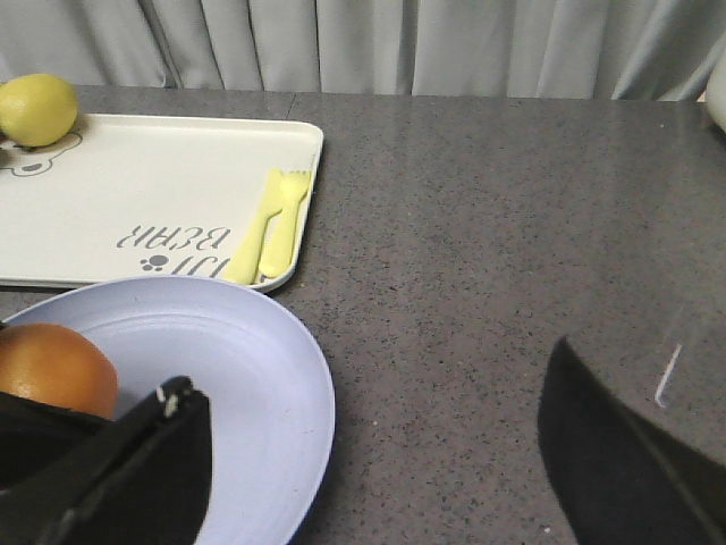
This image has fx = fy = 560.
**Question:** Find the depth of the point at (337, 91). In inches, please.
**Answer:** 27.1

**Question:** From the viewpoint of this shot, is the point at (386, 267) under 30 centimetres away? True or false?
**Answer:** false

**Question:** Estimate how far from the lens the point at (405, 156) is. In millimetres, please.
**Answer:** 559

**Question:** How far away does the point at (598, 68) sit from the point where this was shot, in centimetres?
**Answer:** 65.0

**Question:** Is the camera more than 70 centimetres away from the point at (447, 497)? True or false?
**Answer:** false

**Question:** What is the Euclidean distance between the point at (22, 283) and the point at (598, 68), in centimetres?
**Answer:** 61.9

